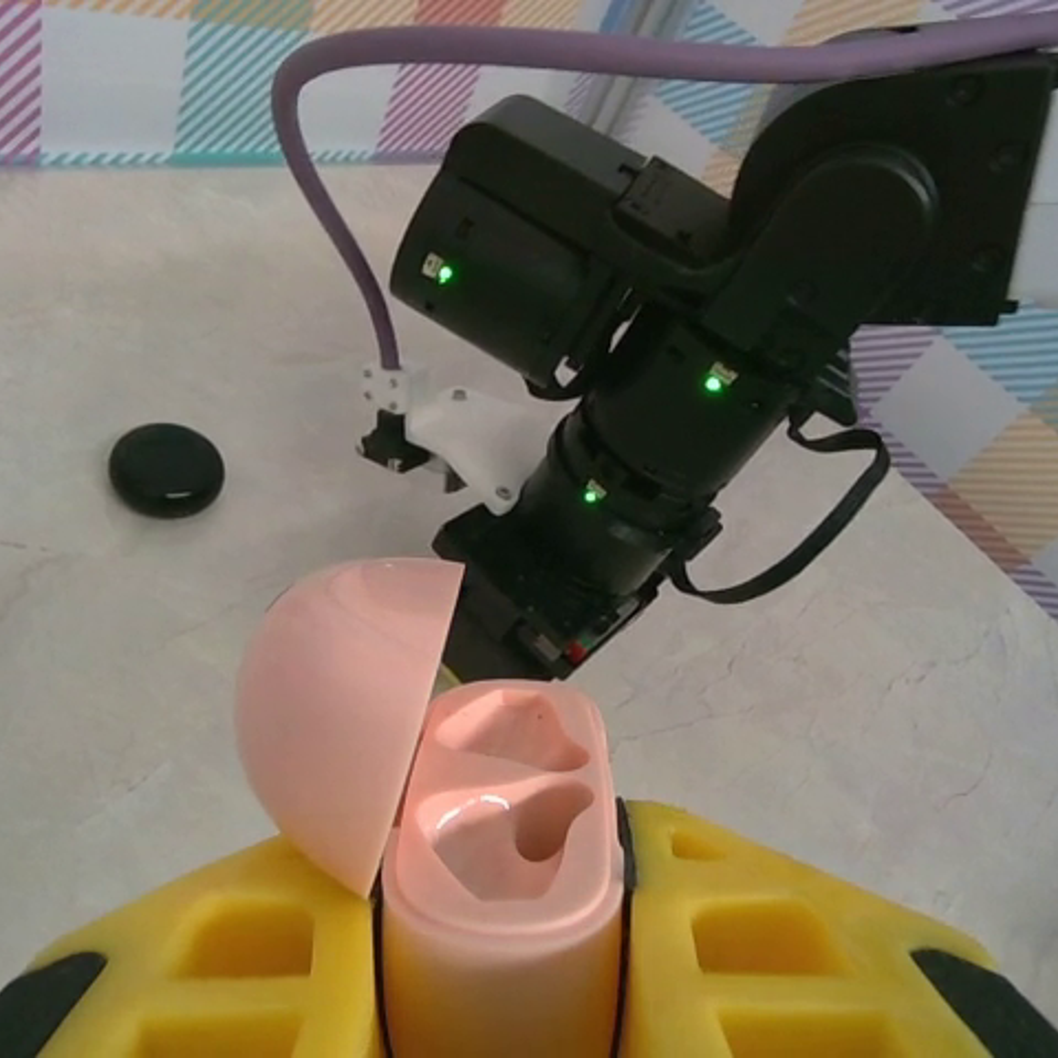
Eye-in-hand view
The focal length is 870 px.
[request] If the image were flipped top to bottom before planning, on which side, right or left, would the black puck appear?
[reply] left
[request] Which border of the frame, right or left, lies nearest the black puck?
[reply] left
